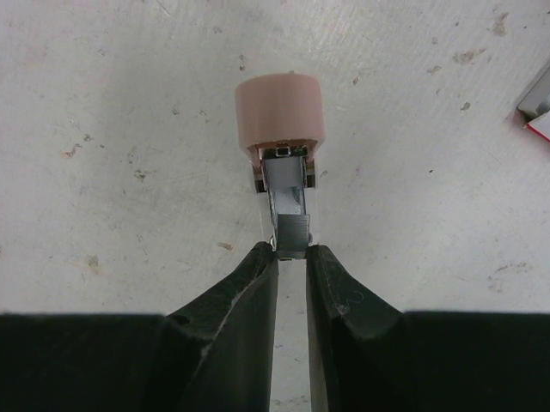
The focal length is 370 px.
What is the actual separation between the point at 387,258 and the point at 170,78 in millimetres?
133

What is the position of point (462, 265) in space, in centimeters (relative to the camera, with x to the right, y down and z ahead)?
(10.1, 3.2, 19.4)

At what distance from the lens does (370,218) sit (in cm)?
18.0

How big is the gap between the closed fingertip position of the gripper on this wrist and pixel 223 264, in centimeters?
5.4

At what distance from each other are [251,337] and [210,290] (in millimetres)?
31

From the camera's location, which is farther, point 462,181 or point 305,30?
point 462,181

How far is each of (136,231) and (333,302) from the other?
0.126 meters

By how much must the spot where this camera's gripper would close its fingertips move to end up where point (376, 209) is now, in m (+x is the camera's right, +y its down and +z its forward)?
(0.043, -0.017, 0.028)

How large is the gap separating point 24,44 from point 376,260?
0.178m

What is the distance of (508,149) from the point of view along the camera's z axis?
0.164m

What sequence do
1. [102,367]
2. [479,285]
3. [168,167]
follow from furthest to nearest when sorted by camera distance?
[479,285] → [168,167] → [102,367]

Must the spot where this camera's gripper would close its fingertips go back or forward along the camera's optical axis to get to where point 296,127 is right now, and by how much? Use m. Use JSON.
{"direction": "back", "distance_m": 0.060}

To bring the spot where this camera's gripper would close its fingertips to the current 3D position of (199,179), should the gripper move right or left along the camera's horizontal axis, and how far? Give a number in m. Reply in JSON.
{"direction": "left", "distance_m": 0.040}

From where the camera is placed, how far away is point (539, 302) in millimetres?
208

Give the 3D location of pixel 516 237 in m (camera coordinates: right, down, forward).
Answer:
(0.127, 0.016, 0.187)

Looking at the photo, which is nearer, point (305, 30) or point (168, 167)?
point (305, 30)

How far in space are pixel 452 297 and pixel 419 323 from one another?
0.197 m

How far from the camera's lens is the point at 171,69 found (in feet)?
0.485

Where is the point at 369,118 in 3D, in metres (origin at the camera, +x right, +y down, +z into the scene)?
(0.041, -0.038, 0.157)

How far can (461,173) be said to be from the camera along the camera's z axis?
0.557 ft

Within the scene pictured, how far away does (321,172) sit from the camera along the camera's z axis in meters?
0.169

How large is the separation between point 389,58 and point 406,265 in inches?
4.12

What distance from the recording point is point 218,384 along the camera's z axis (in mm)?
54

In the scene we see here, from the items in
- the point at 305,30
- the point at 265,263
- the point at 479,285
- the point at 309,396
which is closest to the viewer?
the point at 265,263

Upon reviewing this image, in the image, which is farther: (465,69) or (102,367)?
(465,69)

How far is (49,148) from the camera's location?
162mm

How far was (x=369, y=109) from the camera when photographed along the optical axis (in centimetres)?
15.6
